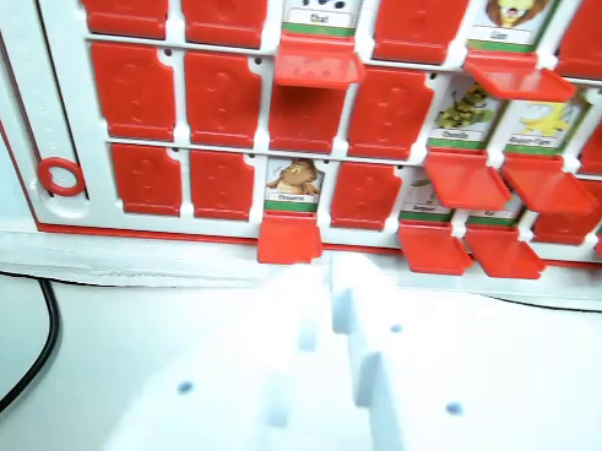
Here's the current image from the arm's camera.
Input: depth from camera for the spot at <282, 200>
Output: The estimated depth of the spot at <282, 200> from the camera is 20.1 cm.
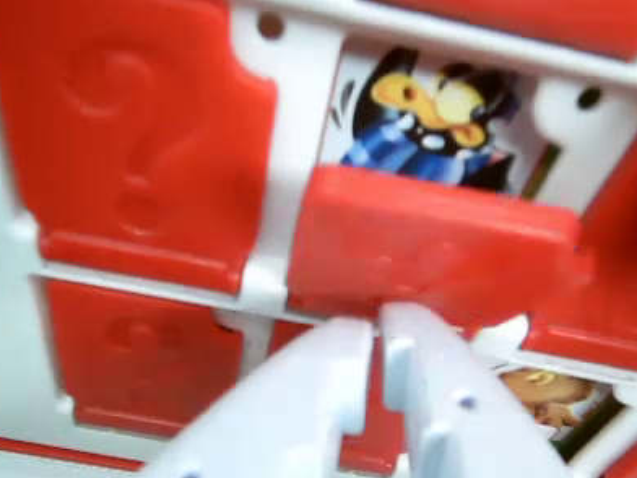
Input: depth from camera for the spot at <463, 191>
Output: The estimated depth of the spot at <463, 191> from the camera is 5.9 cm.
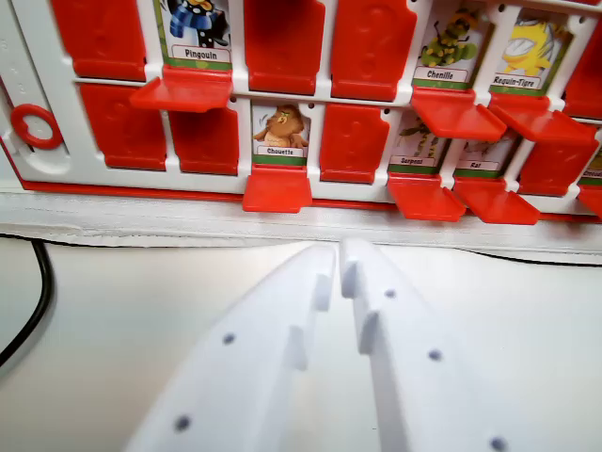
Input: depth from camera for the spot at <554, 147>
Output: The estimated depth of the spot at <554, 147> from the camera is 14.6 cm.
